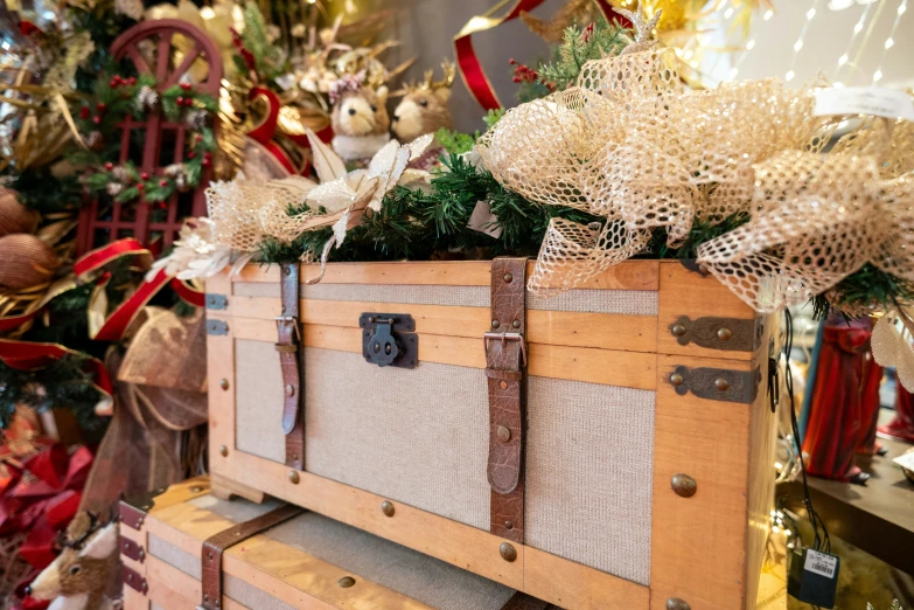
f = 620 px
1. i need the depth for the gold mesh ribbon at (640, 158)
0.49m
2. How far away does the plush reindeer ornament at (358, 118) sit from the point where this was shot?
0.96m
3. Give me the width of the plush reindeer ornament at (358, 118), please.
0.09m
